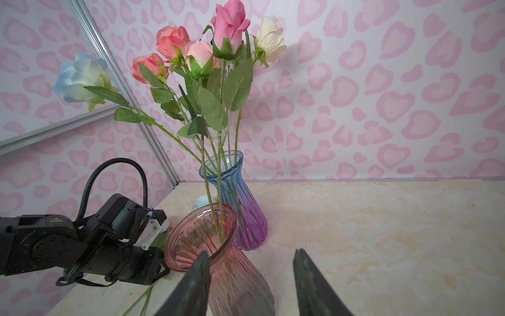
**Question:** Relative to my gripper, is the pink vase at [241, 295] on the left or the right?
[a] right [b] left
**Answer:** [b] left

**Question:** how far forward along the approach axis is the pink vase at [241, 295] relative to the finger tips
[a] 8.2 centimetres [b] 15.7 centimetres
**Answer:** [a] 8.2 centimetres

**Question:** Quick one: in the hand's frame, is the pink vase at [241, 295] up or down from the tool line, and how far?
[a] down: 19.0 centimetres [b] up: 19.0 centimetres
**Answer:** [a] down: 19.0 centimetres

